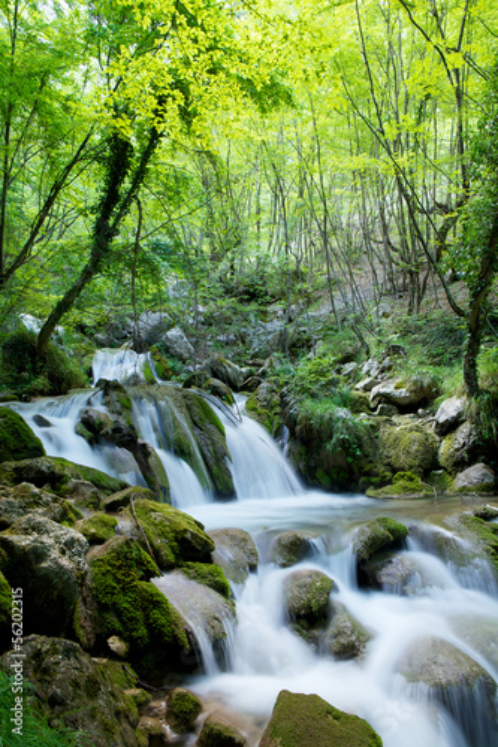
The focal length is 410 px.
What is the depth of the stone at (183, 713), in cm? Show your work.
Endpoints: (182, 688), (182, 733)
True size ~ 31.1 cm
Size in the image = 733 - 688 = 45 px
Distance from the camera = focal length * true size / size in the image = 410 * 31.1 / 45 = 283.4 cm
